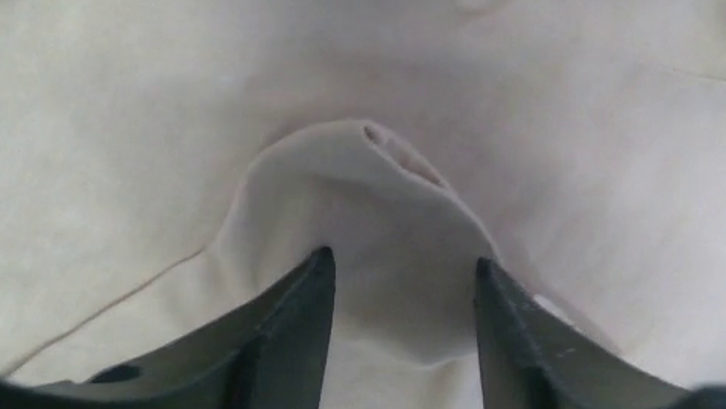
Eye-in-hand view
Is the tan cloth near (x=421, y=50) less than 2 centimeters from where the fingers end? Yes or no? no
